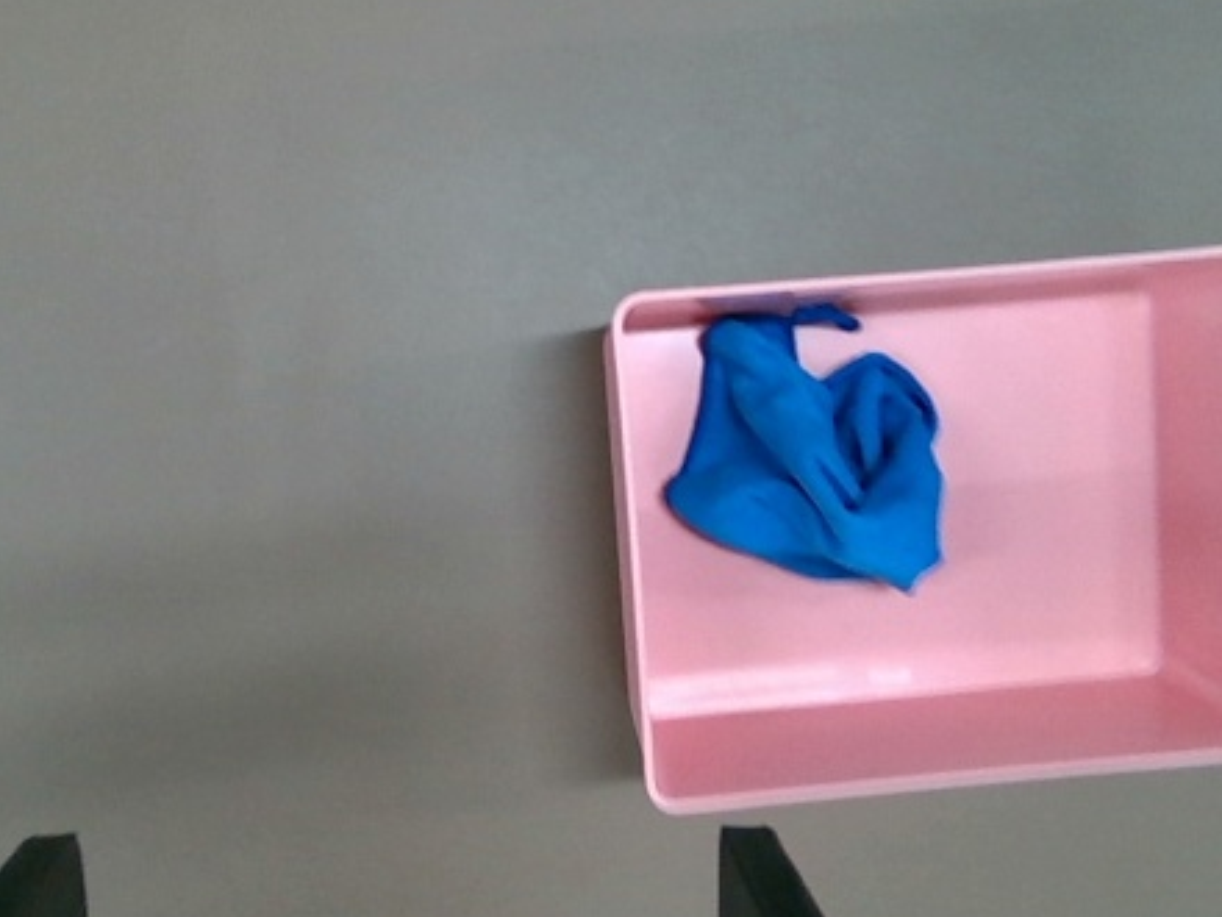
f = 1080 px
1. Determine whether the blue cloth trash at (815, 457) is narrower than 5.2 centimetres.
No.
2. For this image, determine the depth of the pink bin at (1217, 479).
54.9 centimetres.
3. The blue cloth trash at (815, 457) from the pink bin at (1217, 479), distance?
21.8 centimetres.
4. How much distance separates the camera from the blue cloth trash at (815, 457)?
52.5 centimetres.
